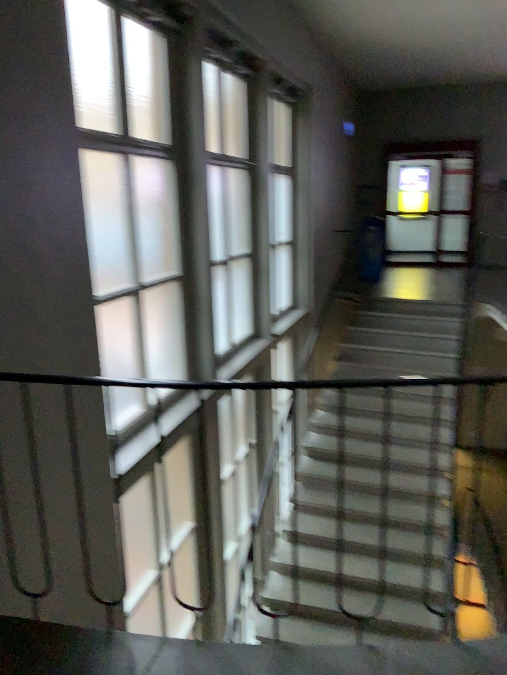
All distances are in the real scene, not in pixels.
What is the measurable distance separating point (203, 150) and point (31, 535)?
279cm

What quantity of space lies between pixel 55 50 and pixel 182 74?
172 cm

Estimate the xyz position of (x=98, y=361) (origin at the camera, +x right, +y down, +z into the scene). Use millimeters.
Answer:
(-799, 161, 2904)

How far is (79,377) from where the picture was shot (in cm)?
201

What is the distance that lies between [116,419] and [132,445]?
19 cm

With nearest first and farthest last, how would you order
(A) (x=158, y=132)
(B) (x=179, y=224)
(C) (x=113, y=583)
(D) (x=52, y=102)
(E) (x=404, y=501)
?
(E) (x=404, y=501) < (D) (x=52, y=102) < (C) (x=113, y=583) < (A) (x=158, y=132) < (B) (x=179, y=224)

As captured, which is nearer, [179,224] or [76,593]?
[76,593]

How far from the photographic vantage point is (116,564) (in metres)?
3.01

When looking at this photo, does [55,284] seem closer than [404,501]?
No

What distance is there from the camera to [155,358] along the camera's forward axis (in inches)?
171

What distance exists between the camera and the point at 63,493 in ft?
8.27

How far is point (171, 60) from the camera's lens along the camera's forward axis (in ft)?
12.6

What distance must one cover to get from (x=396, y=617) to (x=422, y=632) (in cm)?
9

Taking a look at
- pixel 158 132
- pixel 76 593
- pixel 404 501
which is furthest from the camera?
pixel 158 132

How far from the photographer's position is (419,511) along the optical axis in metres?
1.80

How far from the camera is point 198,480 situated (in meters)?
4.48

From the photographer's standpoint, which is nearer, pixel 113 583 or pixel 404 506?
pixel 404 506

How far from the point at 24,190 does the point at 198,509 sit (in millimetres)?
3073

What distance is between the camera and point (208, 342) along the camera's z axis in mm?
4348

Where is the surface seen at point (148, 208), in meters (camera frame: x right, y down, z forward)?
(-0.73, -0.85, 3.92)

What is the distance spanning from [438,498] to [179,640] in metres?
0.98

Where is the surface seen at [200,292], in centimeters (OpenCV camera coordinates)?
(-39, -28, 425)

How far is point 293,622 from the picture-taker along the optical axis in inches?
74.5
